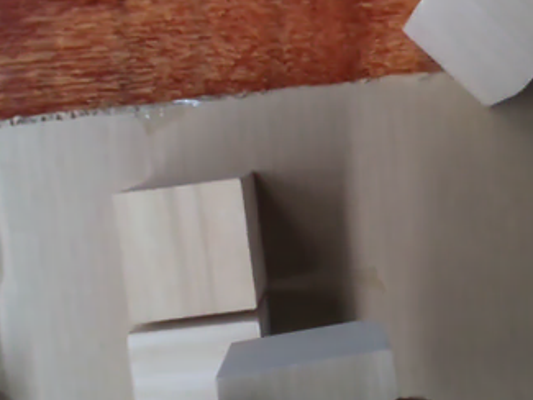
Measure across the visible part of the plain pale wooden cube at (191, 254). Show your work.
Physical size ≈ 6.0 cm
Endpoints: (182, 185), (200, 315)
Size in the image = √((200 − 182)² + (315 − 185)²) = 131 px
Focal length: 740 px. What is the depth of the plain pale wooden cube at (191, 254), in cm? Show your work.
Depth = focal length × physical size ÷ size in the image = 740 × 6.0 ÷ 131 = 33.9 cm
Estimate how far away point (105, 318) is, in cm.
39.7
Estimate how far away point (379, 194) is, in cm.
39.4
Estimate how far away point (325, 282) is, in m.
0.398
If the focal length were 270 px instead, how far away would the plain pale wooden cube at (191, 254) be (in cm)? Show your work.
Depth = focal length × physical size ÷ size in the image = 270 × 6.0 ÷ 131 = 12.4 cm
